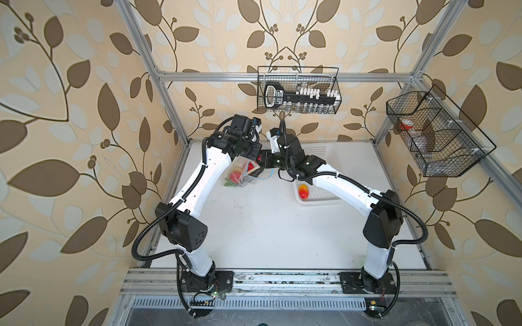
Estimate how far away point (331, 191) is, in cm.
55.4
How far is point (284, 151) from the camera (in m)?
0.620
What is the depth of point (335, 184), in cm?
54.5
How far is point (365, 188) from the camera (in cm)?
50.7
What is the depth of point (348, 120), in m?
1.130
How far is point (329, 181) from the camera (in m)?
0.558
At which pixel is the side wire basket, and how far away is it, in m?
(427, 126), 0.820 m
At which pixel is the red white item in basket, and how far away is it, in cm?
(407, 124), 81.8 cm
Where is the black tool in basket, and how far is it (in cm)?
(304, 100), 84.4 cm
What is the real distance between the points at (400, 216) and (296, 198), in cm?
42.3
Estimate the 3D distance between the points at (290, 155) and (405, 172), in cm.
73.9
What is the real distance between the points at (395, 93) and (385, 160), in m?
0.390
